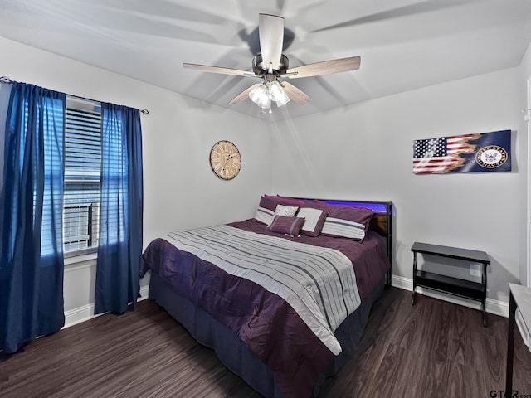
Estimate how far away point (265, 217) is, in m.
3.619
